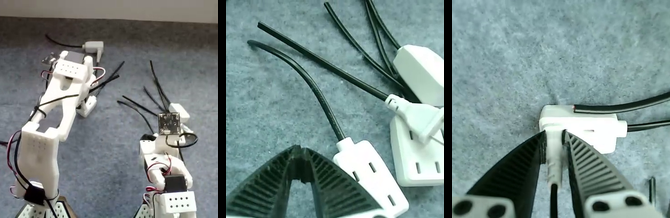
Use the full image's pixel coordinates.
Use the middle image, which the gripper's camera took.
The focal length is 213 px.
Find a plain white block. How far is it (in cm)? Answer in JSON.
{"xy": [434, 72], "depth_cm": 14.5}
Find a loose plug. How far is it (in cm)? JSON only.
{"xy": [420, 118], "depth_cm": 13.6}
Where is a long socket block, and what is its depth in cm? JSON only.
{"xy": [371, 177], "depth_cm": 13.5}
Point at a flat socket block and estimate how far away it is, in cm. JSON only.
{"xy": [420, 162], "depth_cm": 13.9}
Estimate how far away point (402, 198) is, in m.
0.131
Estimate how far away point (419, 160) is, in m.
0.139
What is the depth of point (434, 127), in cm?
13.1
